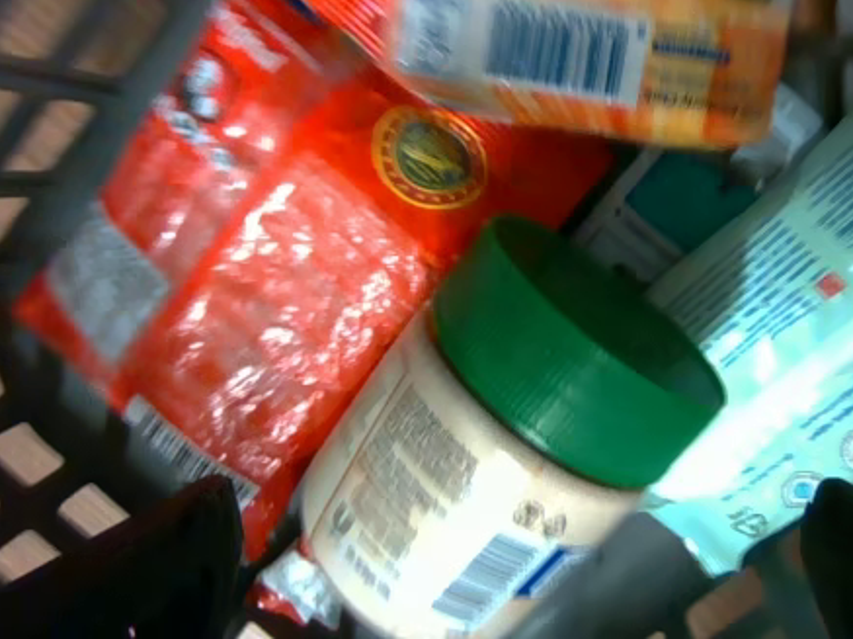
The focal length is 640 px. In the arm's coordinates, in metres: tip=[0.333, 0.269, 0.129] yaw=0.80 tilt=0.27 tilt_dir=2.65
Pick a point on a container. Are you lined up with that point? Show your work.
Container: at (539, 395)
Spot straight below the gripper: (521, 444)
Error right in the picture ≈ 0.003 m
Error up in the picture ≈ 0.010 m
Picture right, in the arm's axes = (cos(yaw), sin(yaw)) = (cos(0.80), sin(0.80)) = (0.697, 0.717)
Picture up, in the arm's axes = (-sin(yaw), cos(yaw)) = (-0.717, 0.697)
Move = error right × picture right + error up × picture up = 0.003 × (0.697, 0.717) + 0.010 × (-0.717, 0.697) = (-0.005, 0.009) m
Target = tip + move = (0.333, 0.269) + (-0.005, 0.009) = (0.328, 0.278) m
Distance to move = √((-0.005)² + 0.009²) = 0.010 m
Lined up (within 0.02 m)? 0.010 < 0.02, so yes
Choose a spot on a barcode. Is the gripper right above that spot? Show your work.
Barcode: at (475, 596)
Spot straight below the gripper: (521, 444)
Error right in the picture ≈ -0.009 m
Error up in the picture ≈ -0.035 m
Picture right, in the arm's axes = (cos(yaw), sin(yaw)) = (cos(0.80), sin(0.80)) = (0.697, 0.717)
Picture up, in the arm's axes = (-sin(yaw), cos(yaw)) = (-0.717, 0.697)
Move = error right × picture right + error up × picture up = -0.009 × (0.697, 0.717) + (-0.035) × (-0.717, 0.697) = (0.019, -0.031) m
Target = tip + move = (0.333, 0.269) + (0.019, -0.031) = (0.352, 0.238) m
Distance to move = √(0.019² + (-0.031)²) = 0.036 m
Lined up (within 0.02 m)? 0.036 ≥ 0.02, so no
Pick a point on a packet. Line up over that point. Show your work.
Packet: at (535, 43)
Spot straight below the gripper: (521, 444)
Error right in the picture ≈ 0.001 m
Error up in the picture ≈ 0.074 m
Picture right, in the arm's axes = (cos(yaw), sin(yaw)) = (cos(0.80), sin(0.80)) = (0.697, 0.717)
Picture up, in the arm's axes = (-sin(yaw), cos(yaw)) = (-0.717, 0.697)
Move = error right × picture right + error up × picture up = 0.001 × (0.697, 0.717) + 0.074 × (-0.717, 0.697) = (-0.052, 0.052) m
Target = tip + move = (0.333, 0.269) + (-0.052, 0.052) = (0.281, 0.321) m
Distance to move = √((-0.052)² + 0.052²) = 0.074 m
Lined up before the move (within 0.02 m)? 0.074 ≥ 0.02, so no
